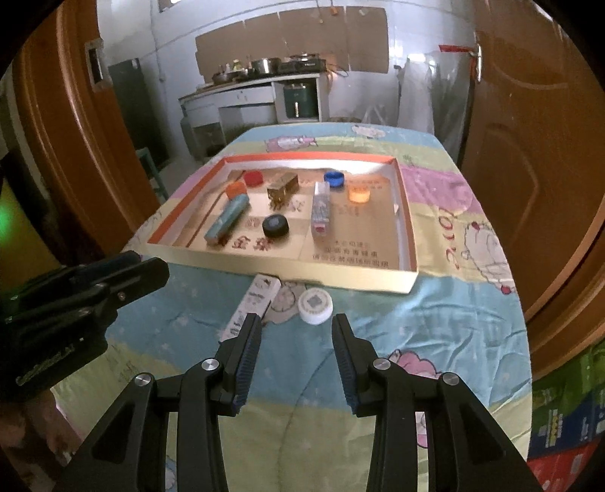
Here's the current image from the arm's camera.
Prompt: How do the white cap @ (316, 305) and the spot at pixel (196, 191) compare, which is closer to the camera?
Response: white cap @ (316, 305)

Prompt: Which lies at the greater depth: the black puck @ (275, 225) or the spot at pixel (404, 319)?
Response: black puck @ (275, 225)

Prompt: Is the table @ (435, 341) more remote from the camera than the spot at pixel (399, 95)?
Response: No

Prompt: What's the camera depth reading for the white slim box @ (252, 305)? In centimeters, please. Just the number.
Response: 20.0

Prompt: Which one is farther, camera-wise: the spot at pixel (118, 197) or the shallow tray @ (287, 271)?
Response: spot at pixel (118, 197)

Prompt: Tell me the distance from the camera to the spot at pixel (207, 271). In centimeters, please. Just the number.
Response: 24.6

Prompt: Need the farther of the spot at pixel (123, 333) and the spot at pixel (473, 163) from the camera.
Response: spot at pixel (473, 163)

